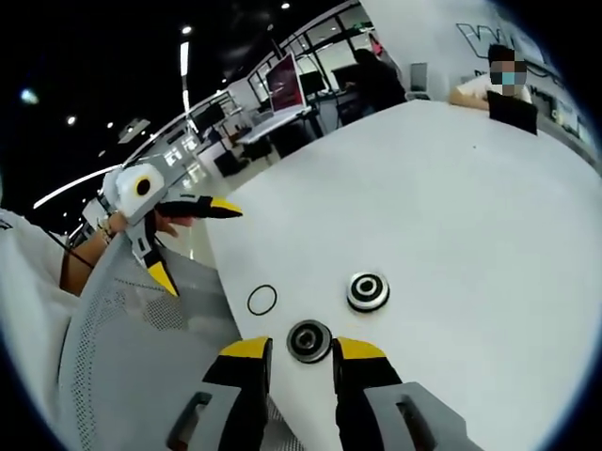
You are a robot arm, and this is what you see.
The distance between the lens and point (x=333, y=81) is 2.83 m.
The straight-line distance between point (x=259, y=156) and point (x=293, y=78) is 3.19 m.
A string stretched from point (x=252, y=191) to point (x=280, y=120) would measure 0.31 m.
From the viewpoint of this photo, point (x=293, y=78) is 0.53 m away.
In this photo, of point (x=259, y=156) and point (x=252, y=191), the one closer to the camera is point (x=252, y=191).
The camera sees point (x=169, y=156) at a depth of 4.23 m.
Point (x=280, y=120) is at a depth of 0.61 m.
By my estimate, point (x=190, y=241) is 2.45 m from the camera.
